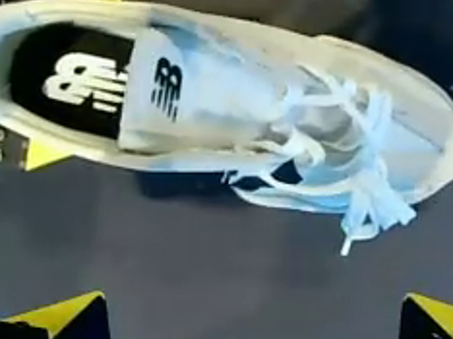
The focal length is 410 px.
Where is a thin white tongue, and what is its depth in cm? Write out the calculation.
Pixel: (192, 97)
Endpoints: (127, 87), (275, 108)
Size in the image = √((275 - 127)² + (108 - 87)²) = 149 px
Actual size ≈ 6.3 cm
Depth = focal length · actual size / size in the image = 410 · 6.3 / 149 = 17.3 cm
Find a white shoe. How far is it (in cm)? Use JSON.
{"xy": [70, 72], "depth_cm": 20.6}
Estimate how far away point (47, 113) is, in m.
0.203
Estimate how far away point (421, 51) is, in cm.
27.1
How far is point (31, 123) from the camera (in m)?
0.165
